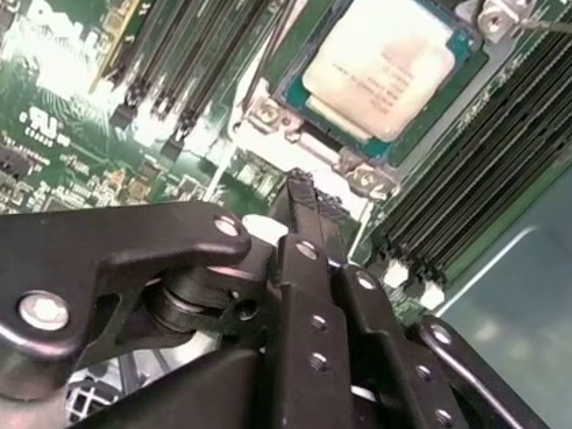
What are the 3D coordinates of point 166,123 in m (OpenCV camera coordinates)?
(-0.044, -0.033, 0.199)

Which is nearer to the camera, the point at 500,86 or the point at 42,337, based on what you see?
the point at 42,337

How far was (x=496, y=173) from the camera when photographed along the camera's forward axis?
0.221 meters

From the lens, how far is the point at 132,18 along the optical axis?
16.7 centimetres

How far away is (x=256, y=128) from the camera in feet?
0.673

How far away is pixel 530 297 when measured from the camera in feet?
0.679

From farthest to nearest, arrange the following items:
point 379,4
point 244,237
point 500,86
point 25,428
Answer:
point 500,86
point 379,4
point 244,237
point 25,428

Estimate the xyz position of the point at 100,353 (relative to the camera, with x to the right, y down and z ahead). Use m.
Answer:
(-0.033, 0.025, 0.094)

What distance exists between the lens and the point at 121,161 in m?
0.216

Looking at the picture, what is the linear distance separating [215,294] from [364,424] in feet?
0.132

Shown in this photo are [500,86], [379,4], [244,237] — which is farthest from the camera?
[500,86]

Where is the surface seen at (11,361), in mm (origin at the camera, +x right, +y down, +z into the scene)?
(-33, 18, 62)

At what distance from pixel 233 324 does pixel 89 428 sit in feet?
0.178

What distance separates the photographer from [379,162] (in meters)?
0.215

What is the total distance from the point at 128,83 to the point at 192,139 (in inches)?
1.27

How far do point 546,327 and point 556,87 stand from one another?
0.088m

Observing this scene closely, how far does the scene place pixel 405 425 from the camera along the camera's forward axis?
82mm

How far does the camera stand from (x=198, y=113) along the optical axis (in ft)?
0.672

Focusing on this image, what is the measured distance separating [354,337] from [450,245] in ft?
0.458

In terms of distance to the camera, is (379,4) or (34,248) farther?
(379,4)

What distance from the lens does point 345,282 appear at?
4.84 inches

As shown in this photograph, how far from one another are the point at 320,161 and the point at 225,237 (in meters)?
0.108

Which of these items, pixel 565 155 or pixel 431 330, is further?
pixel 565 155
